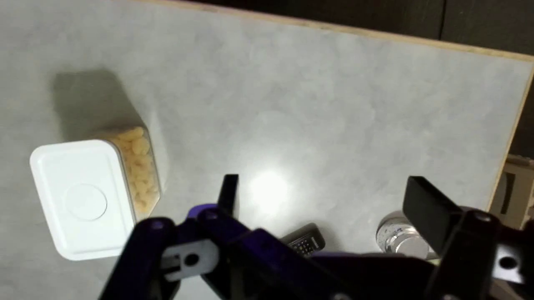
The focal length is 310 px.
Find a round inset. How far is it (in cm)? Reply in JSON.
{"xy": [85, 201], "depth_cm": 38.6}
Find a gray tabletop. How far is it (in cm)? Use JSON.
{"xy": [313, 100], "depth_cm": 53.4}
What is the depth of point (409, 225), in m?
0.579
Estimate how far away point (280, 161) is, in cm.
56.7
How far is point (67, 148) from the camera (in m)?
0.372
